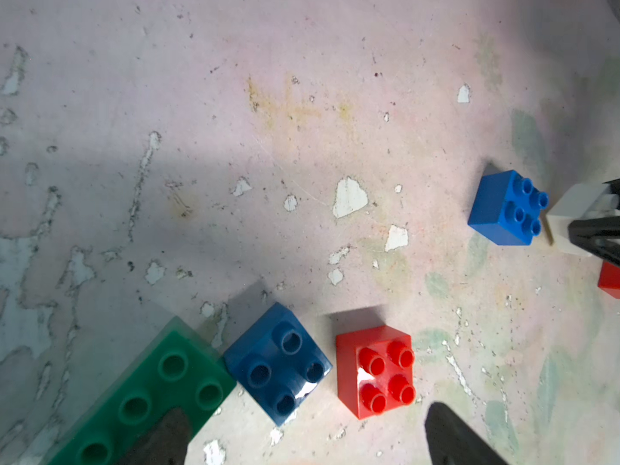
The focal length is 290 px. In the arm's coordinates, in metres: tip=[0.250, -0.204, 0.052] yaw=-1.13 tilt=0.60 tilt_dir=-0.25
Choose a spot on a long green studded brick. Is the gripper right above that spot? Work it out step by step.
Long green studded brick: at (174, 377)
Where the gripper would land: (286, 380)
Error right in the picture ≈ -0.040 m
Error up in the picture ≈ 0.010 m
Picture right, in the arm's axes = (cos(yaw), sin(yaw)) = (cos(-1.13), sin(-1.13)) = (0.427, -0.904)
Picture up, in the arm's axes = (-sin(yaw), cos(yaw)) = (0.904, 0.427)
Move = error right · picture right + error up · picture up = -0.040 · (0.427, -0.904) + 0.010 · (0.904, 0.427) = (-0.008, 0.040) m
Target = tip + move = (0.250, -0.204) + (-0.008, 0.040) = (0.242, -0.164) m
Length of the move = √((-0.008)² + 0.040²) = 0.041 m
Lined up (within 0.02 m)? 0.041 ≥ 0.02, so no
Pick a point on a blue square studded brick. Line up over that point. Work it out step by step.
Blue square studded brick: at (277, 362)
Where the gripper would land: (286, 380)
Error right in the picture ≈ -0.004 m
Error up in the picture ≈ 0.006 m
Picture right, in the arm's axes = (cos(yaw), sin(yaw)) = (cos(-1.13), sin(-1.13)) = (0.427, -0.904)
Picture up, in the arm's axes = (-sin(yaw), cos(yaw)) = (0.904, 0.427)
Move = error right · picture right + error up · picture up = -0.004 · (0.427, -0.904) + 0.006 · (0.904, 0.427) = (0.004, 0.006) m
Target = tip + move = (0.250, -0.204) + (0.004, 0.006) = (0.254, -0.198) m
Length of the move = √(0.004² + 0.006²) = 0.007 m
Already lined up (within 0.02 m)? 0.007 < 0.02, so yes
